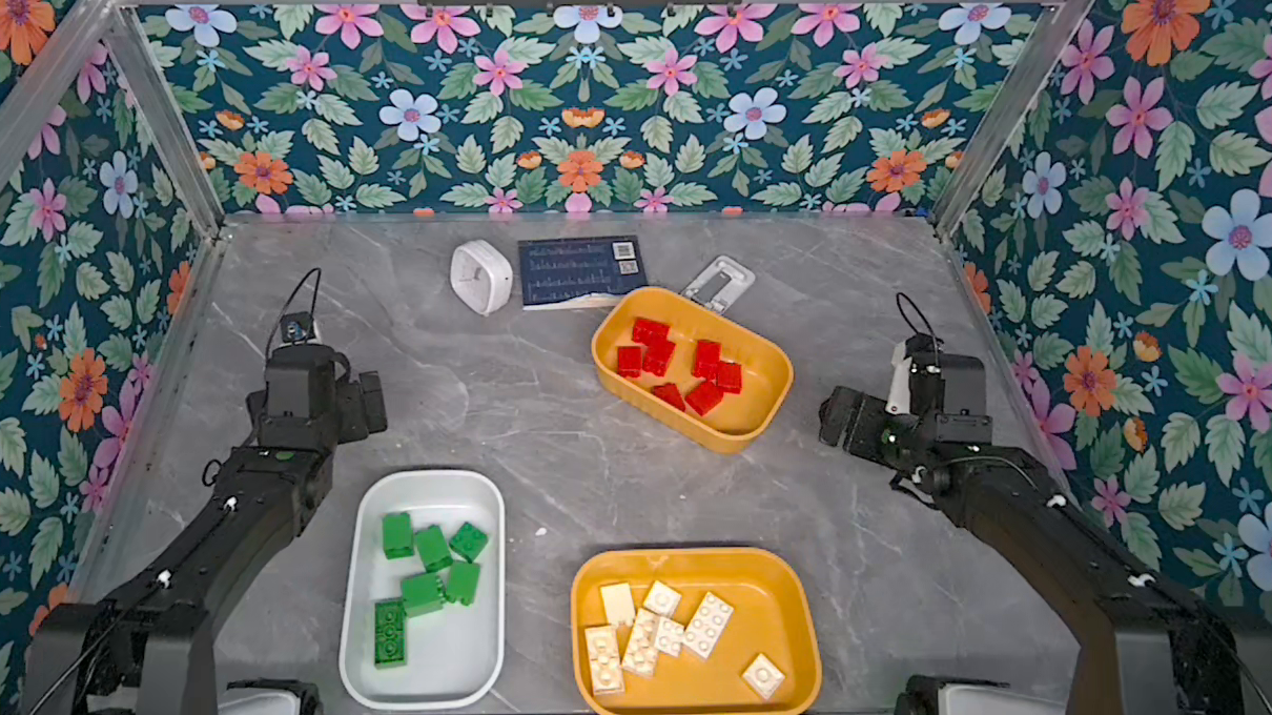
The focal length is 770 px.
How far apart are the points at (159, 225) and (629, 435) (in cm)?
74.3
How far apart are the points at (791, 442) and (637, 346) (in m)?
0.233
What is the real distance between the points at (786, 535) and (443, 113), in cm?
72.3
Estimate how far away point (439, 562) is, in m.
0.863
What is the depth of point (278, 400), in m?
0.684
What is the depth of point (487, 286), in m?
1.045
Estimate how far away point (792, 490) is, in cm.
93.7
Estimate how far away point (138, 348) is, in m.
1.073
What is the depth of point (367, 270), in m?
1.153
